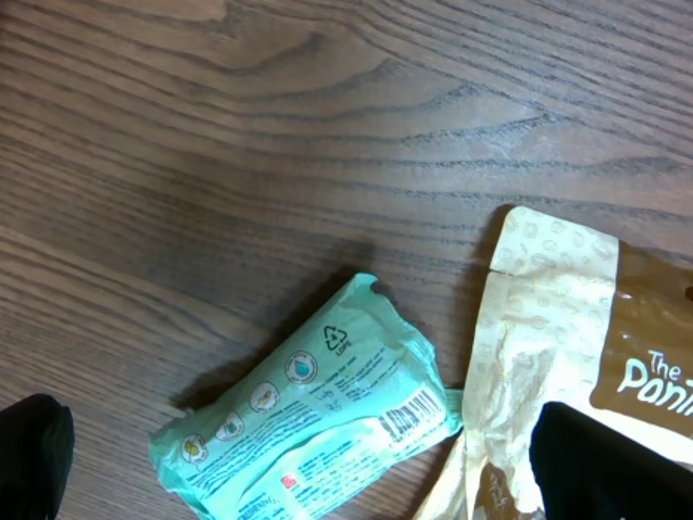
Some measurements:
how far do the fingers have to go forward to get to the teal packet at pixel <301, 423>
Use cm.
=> roughly 7.6cm
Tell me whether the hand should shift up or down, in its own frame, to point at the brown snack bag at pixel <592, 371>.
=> down
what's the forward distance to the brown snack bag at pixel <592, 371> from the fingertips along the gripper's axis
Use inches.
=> roughly 2.5in
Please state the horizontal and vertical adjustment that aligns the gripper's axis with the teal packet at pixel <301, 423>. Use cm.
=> 0.3cm right and 7.7cm down
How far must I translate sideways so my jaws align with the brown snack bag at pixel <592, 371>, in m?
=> 0.106m right
